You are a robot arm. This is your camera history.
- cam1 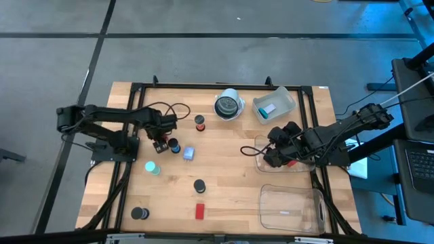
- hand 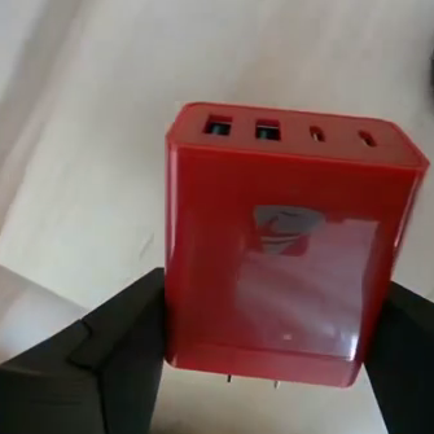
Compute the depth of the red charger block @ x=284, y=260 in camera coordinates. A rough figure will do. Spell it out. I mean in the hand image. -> Eight centimetres
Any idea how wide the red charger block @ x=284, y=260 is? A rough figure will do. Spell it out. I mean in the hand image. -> Four centimetres
